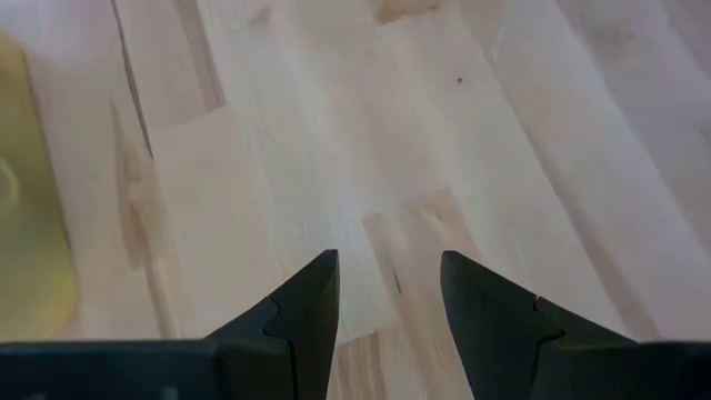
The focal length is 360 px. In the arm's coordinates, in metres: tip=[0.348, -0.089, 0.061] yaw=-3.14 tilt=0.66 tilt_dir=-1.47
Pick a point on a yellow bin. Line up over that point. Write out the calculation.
Yellow bin: pixel (38, 290)
Where the gripper would land: (390, 282)
Error right in the image: about -0.146 m
Error up in the image: about -0.005 m
Image right, in the arm's axes = (cos(yaw), sin(yaw)) = (cos(-3.14), sin(-3.14)) = (-1.000, -0.002)
Image up, in the arm's axes = (-sin(yaw), cos(yaw)) = (0.002, -1.000)
Move = error right * image right + error up * image up = -0.146 * (-1.000, -0.002) + (-0.005) * (0.002, -1.000) = (0.146, 0.005) m
Target = tip + move = (0.348, -0.089) + (0.146, 0.005) = (0.494, -0.084) m
Length of the move = sqrt(0.146^2 + 0.005^2) = 0.146 m
Lined up before the move (within 0.02 m)? 0.146 >= 0.02, so no
